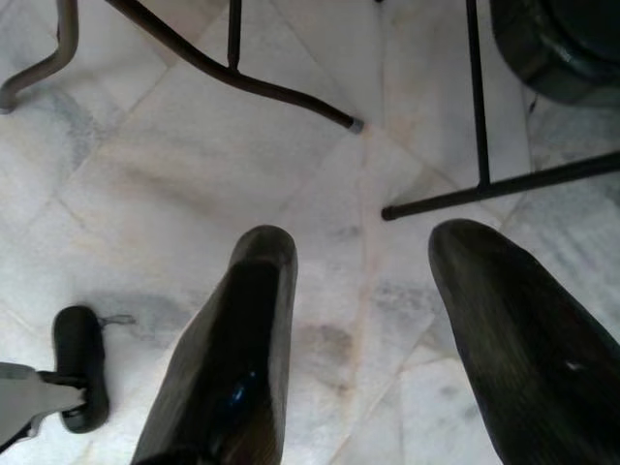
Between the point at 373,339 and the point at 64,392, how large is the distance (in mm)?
456

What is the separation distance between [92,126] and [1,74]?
190 millimetres

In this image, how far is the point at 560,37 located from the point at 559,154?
1.680ft

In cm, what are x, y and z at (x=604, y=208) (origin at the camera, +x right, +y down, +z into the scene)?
(52.6, -3.4, 68.9)

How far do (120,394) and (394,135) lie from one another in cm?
63.4

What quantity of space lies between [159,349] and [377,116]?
543 millimetres

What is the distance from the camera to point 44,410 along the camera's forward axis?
0.47 m

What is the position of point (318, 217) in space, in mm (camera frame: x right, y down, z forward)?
(15, -18, 675)

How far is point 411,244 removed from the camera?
2.210ft

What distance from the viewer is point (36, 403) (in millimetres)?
456

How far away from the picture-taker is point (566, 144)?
0.70 m

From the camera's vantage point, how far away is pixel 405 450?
0.64 meters

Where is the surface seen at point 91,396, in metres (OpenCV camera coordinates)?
(-0.325, 0.252, 0.579)

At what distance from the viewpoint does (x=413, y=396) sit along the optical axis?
64.8cm

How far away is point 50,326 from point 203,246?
28.0cm

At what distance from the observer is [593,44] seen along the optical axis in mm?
264

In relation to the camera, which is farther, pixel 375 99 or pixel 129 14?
pixel 375 99

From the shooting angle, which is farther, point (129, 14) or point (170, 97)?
point (170, 97)

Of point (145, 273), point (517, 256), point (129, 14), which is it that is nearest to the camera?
point (517, 256)

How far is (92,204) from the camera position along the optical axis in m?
0.67

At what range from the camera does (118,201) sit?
66.6 centimetres

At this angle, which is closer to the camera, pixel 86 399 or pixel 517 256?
pixel 517 256

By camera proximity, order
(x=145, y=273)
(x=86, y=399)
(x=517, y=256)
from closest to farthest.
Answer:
(x=517, y=256) → (x=86, y=399) → (x=145, y=273)
